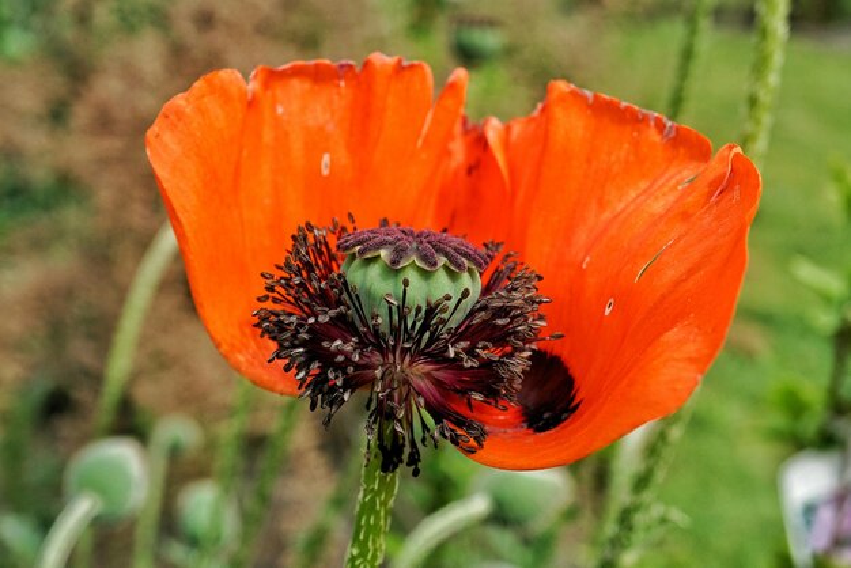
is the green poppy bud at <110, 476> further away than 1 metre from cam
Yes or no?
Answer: No
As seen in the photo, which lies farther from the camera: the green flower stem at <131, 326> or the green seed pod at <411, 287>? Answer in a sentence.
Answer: Of the green flower stem at <131, 326> and the green seed pod at <411, 287>, the more distant from the viewpoint is the green flower stem.
